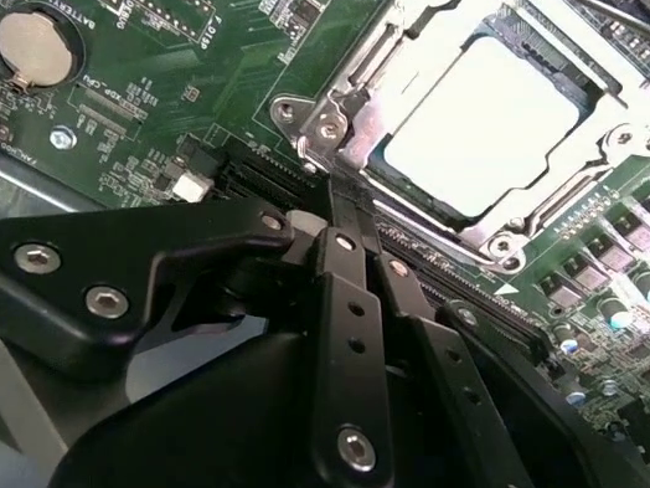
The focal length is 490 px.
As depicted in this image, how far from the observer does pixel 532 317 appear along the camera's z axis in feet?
0.63

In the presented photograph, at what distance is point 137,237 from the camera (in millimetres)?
88

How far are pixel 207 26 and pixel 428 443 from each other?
0.379 feet

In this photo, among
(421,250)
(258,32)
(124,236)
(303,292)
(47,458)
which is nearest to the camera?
(47,458)

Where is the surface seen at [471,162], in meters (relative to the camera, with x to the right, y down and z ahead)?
(0.043, -0.024, 0.146)

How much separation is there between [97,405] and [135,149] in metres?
0.10

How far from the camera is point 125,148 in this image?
0.15 metres

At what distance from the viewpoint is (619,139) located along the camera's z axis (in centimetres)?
14.5

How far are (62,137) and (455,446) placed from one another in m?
0.14

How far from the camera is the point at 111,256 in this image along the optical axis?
81 mm

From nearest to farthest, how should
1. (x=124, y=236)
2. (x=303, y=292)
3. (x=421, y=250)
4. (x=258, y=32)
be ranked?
(x=124, y=236) < (x=303, y=292) < (x=258, y=32) < (x=421, y=250)

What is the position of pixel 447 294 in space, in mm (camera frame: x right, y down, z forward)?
(44, 18, 180)

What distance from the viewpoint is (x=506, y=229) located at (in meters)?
0.16

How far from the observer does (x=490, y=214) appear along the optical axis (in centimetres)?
15.7

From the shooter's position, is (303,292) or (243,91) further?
(243,91)

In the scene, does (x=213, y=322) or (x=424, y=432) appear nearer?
(x=424, y=432)

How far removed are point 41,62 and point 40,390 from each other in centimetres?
10.3

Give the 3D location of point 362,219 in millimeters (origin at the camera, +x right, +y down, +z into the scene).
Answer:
(11, -7, 145)

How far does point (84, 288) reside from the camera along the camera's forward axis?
0.07 metres

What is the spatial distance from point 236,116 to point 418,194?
0.203 ft

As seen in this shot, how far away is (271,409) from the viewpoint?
0.243 ft

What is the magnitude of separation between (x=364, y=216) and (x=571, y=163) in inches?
2.51

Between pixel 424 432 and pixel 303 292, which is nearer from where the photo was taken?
pixel 424 432
